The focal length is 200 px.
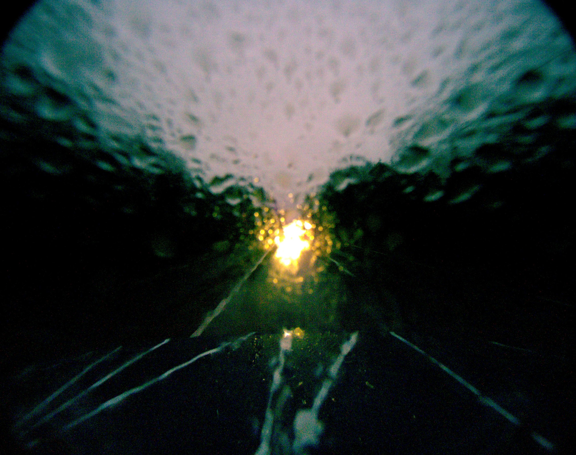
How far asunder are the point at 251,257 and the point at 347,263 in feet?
20.0

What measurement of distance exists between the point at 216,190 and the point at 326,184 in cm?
3438

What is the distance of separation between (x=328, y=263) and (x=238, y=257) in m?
6.08

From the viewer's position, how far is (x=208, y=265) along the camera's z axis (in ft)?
34.4

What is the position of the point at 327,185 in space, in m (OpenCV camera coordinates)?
(10.63, -12.12, 55.91)

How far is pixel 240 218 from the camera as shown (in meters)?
36.2

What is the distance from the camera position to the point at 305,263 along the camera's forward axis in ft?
30.4

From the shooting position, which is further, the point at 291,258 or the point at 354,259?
the point at 291,258

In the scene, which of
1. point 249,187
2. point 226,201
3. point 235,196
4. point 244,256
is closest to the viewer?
point 244,256

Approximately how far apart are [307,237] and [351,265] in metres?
32.7

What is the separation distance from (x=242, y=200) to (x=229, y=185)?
3149mm

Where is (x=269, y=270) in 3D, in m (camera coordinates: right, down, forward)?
(-0.79, 1.60, 7.96)

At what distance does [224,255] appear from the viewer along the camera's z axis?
45.7 ft

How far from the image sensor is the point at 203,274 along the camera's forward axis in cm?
836

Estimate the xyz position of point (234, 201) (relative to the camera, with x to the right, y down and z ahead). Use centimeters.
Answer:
(-877, -451, 3231)

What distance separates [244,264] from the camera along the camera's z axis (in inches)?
397

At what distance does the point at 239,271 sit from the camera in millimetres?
8485

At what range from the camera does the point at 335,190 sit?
5294 centimetres

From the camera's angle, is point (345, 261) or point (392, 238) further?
point (392, 238)

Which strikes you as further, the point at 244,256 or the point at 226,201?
the point at 226,201

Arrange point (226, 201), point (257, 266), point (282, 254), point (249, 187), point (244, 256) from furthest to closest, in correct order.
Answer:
point (249, 187) > point (226, 201) > point (244, 256) > point (282, 254) > point (257, 266)

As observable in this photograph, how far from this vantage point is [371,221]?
31.0m

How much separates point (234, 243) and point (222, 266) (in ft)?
76.9
